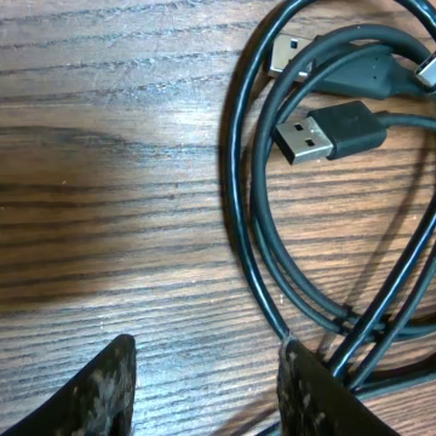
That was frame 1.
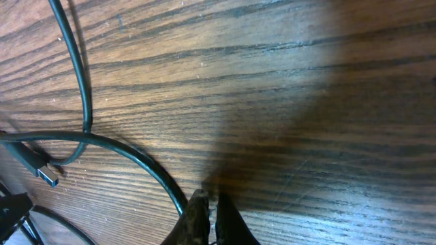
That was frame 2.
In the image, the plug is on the left.
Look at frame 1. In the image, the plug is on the right.
